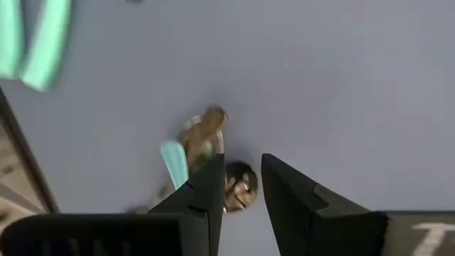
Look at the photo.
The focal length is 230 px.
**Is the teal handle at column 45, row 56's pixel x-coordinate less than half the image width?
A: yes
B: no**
A

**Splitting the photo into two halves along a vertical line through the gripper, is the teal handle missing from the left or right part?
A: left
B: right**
B

